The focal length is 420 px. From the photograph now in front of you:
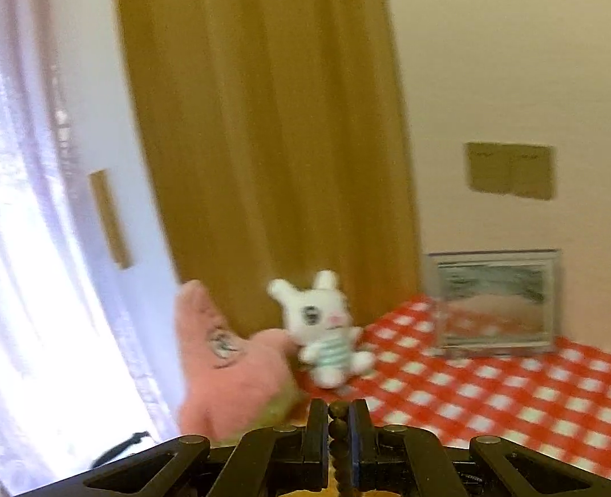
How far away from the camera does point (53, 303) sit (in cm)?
122.6

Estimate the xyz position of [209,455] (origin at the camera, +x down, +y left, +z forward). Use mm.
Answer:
(44, 22, 83)

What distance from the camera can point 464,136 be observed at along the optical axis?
0.724 m

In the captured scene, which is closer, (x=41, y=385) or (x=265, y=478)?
(x=265, y=478)

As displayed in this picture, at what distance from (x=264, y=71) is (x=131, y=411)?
1321mm

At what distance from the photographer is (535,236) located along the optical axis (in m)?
0.667

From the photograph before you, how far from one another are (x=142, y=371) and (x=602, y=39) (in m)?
1.533

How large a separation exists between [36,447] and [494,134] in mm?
1672

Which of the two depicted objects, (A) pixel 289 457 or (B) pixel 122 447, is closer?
(A) pixel 289 457

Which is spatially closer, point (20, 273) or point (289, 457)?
point (289, 457)

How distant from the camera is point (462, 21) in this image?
0.634 metres

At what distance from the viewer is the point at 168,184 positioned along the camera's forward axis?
0.570 metres

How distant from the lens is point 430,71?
0.731m

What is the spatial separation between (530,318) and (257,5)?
670 millimetres

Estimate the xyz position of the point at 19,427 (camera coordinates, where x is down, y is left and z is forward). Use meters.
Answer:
(0.580, 1.030, 1.158)

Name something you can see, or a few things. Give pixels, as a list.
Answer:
- dark bead necklace (347, 477)

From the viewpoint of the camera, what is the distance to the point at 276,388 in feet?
1.844

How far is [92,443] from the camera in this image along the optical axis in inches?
52.42
